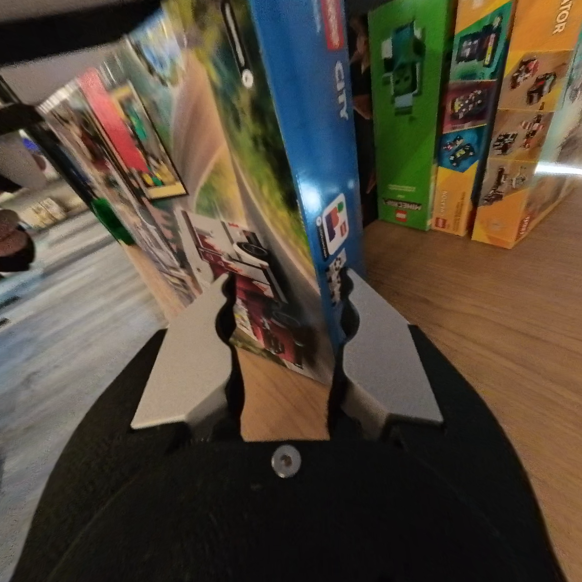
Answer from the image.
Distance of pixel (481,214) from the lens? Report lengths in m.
0.307
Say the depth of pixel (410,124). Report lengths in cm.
30.6
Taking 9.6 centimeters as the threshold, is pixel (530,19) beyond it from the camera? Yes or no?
Yes.
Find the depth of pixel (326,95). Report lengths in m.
0.116
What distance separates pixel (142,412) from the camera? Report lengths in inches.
2.5
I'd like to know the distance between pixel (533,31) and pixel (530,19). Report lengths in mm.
9
